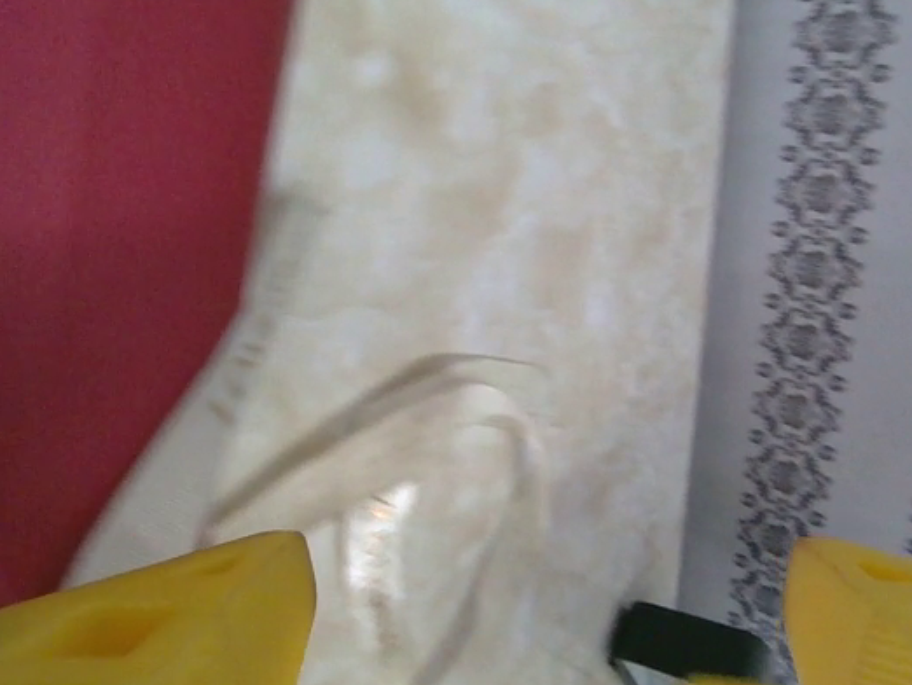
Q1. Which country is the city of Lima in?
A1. Peru

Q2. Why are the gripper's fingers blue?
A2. The gripper's fingers are actually yellow, not blue.

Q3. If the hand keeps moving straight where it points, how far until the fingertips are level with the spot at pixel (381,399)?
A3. 15.1 cm

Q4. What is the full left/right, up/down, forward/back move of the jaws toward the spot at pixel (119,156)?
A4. 10.6 cm to the left, 3.4 cm up, 9.8 cm forward

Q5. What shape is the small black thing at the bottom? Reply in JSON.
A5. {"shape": "rectangular"}

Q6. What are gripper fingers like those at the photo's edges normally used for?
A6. They are used for grasping and holding objects.

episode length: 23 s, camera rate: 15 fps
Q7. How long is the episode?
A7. 23 seconds

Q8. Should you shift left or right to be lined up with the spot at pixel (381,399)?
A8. left

